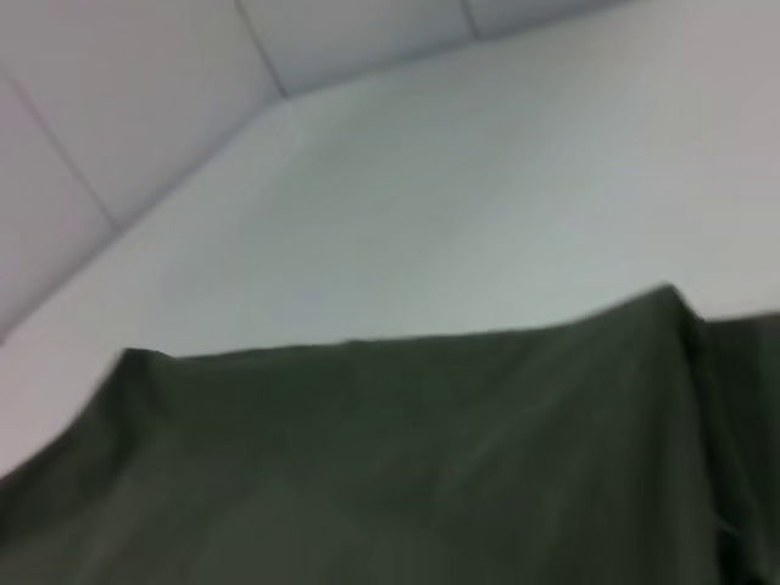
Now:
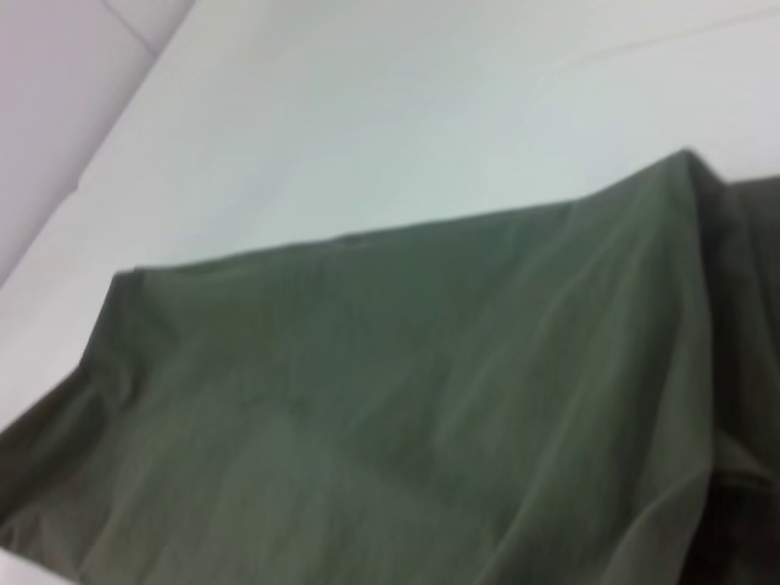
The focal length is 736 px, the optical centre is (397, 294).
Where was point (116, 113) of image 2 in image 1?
[64, 276]
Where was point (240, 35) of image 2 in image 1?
[206, 227]
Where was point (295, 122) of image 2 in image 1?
[242, 326]
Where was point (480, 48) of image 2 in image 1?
[432, 294]
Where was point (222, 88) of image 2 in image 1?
[177, 275]
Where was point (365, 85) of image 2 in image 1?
[317, 305]
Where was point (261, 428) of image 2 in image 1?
out of view
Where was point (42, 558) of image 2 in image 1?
out of view
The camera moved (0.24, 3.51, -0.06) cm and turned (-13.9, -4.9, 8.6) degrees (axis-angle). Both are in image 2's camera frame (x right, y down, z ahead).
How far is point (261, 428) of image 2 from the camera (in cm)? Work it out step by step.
In image 1: out of view, so can't triangulate
Estimated depth ≈ 40.9 cm
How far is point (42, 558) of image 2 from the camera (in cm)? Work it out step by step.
In image 1: out of view, so can't triangulate
Estimated depth ≈ 46.3 cm
